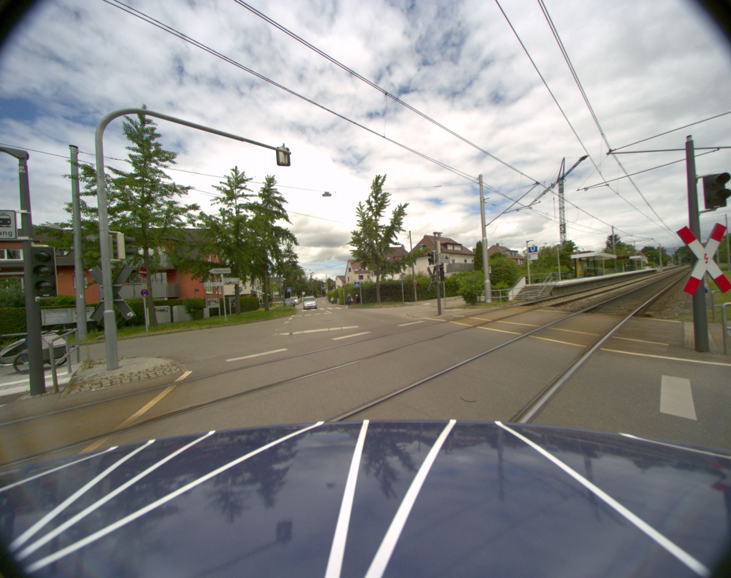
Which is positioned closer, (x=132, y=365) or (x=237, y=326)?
(x=132, y=365)

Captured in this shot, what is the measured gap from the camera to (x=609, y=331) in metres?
7.49

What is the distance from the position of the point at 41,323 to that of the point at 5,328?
1.14 meters

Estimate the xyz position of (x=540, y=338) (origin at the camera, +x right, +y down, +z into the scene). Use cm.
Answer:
(482, 129, 714)

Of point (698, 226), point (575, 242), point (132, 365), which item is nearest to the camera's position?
point (132, 365)

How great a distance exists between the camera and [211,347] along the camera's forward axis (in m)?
8.92

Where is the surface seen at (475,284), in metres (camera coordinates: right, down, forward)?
(6.74, -0.43, 15.95)

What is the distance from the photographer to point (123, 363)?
691 cm

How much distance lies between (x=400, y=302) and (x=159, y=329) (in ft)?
72.0

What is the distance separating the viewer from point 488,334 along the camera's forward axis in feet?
26.5

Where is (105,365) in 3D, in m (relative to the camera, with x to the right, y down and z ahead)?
(-6.92, 1.93, 6.79)

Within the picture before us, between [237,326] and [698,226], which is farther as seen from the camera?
[237,326]

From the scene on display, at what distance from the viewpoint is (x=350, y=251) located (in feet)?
95.1

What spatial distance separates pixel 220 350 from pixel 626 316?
16090 mm

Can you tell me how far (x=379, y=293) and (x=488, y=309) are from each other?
520 inches

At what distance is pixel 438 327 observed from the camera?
9.98m

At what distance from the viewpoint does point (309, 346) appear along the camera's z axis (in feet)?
25.7

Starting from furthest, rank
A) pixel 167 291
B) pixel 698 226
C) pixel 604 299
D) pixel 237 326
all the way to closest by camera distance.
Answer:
1. pixel 167 291
2. pixel 604 299
3. pixel 237 326
4. pixel 698 226

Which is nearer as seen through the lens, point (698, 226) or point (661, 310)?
point (698, 226)

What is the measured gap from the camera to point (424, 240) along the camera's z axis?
48352mm

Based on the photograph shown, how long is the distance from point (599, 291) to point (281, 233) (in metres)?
31.1

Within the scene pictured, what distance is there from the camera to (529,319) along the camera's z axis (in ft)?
33.9

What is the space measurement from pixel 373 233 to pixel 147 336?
59.3ft
